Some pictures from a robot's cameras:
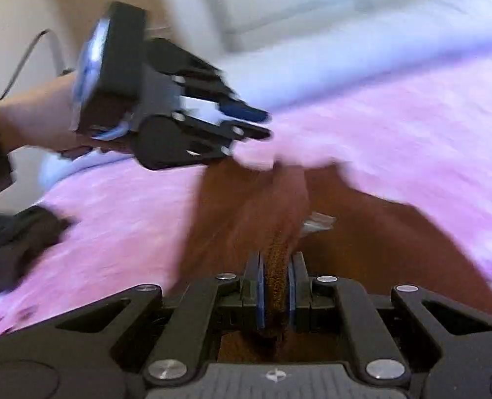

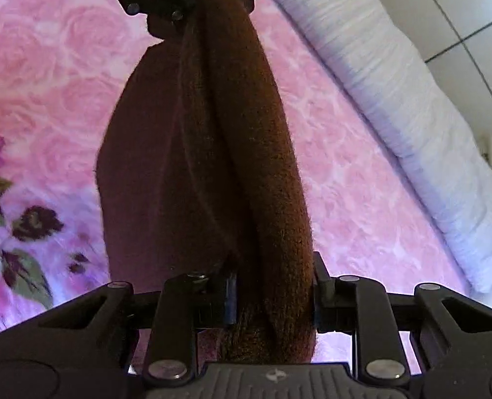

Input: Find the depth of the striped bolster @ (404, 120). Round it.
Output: About 93 centimeters
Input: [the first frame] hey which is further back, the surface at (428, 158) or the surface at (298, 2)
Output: The surface at (298, 2)
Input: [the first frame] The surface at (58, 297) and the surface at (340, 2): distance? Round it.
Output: About 214 centimeters
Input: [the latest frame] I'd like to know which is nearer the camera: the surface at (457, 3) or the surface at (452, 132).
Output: The surface at (452, 132)
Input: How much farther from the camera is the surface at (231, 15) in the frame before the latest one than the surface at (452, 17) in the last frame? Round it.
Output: 41 centimeters
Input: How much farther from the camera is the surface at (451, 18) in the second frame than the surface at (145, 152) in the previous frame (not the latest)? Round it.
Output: 143 centimeters
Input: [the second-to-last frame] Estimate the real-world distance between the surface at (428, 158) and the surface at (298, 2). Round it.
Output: About 191 centimeters
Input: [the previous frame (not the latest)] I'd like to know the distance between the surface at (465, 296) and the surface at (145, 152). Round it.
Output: About 25 centimeters
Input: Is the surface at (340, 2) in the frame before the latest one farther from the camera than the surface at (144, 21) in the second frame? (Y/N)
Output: Y
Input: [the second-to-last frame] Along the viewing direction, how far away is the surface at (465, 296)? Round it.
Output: About 19 centimeters
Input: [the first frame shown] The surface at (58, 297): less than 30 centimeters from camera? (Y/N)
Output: N
